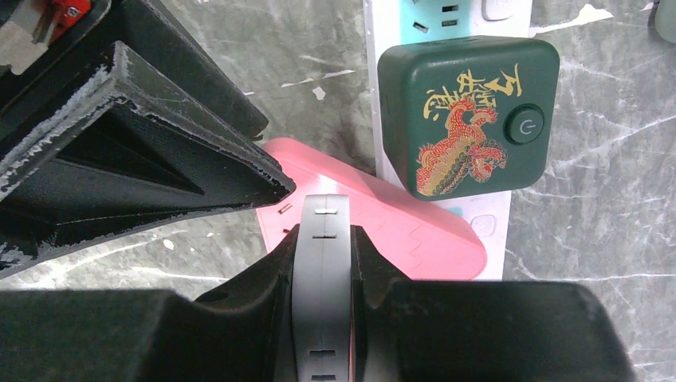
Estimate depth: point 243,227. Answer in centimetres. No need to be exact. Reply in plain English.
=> Looking through the camera, point 243,227 is about 23 centimetres away.
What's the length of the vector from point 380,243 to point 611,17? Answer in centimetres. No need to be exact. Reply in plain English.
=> Measured in 3D, the distance from point 380,243 to point 611,17 is 19 centimetres.
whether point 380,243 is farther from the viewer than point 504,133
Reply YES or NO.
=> YES
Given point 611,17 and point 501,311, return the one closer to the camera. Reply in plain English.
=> Between point 611,17 and point 501,311, the one more in the foreground is point 501,311.
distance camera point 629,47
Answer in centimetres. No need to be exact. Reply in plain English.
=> Point 629,47 has a depth from the camera of 21 centimetres.
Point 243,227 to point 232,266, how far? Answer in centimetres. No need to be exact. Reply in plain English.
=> Going straight from point 243,227 to point 232,266 covers 3 centimetres.
